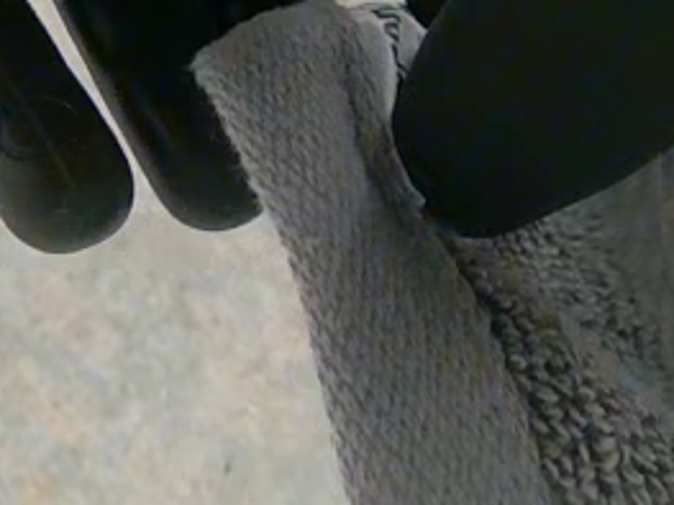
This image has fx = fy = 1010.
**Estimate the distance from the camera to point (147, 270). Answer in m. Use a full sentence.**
From the look of it, point (147, 270) is 0.650 meters from the camera.

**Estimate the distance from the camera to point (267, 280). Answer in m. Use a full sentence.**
From the look of it, point (267, 280) is 0.667 meters from the camera.

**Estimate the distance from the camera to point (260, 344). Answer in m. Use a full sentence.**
From the look of it, point (260, 344) is 0.666 meters from the camera.

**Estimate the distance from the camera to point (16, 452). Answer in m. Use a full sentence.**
From the look of it, point (16, 452) is 0.631 meters from the camera.

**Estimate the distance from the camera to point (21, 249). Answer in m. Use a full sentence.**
From the look of it, point (21, 249) is 0.633 meters from the camera.

